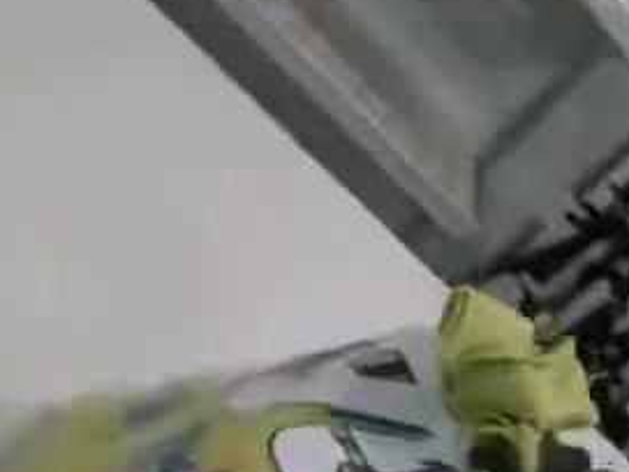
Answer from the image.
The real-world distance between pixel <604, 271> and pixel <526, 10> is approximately 505 mm.
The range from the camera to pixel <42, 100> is 439 mm.
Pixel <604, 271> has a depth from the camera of 1193 mm.
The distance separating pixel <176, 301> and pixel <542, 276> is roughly 1067 mm.
